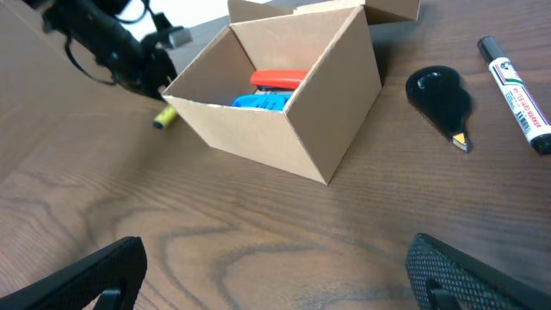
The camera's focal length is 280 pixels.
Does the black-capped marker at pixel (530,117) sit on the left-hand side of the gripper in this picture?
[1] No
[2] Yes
[1] No
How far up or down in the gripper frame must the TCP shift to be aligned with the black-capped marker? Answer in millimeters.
Up by 11 millimetres.
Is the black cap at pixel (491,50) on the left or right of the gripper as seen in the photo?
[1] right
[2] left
[1] right
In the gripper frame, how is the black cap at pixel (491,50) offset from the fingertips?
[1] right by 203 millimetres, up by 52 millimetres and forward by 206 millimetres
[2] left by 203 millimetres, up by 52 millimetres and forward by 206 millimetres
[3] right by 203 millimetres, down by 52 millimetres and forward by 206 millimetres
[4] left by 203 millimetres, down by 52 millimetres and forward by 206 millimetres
[1] right by 203 millimetres, up by 52 millimetres and forward by 206 millimetres
